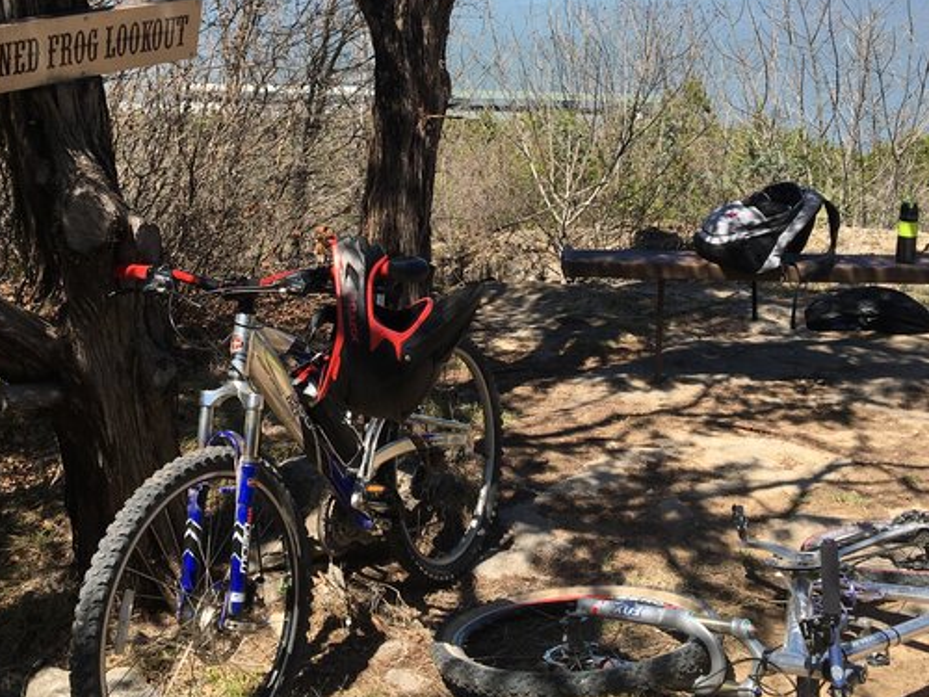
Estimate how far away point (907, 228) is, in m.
6.086
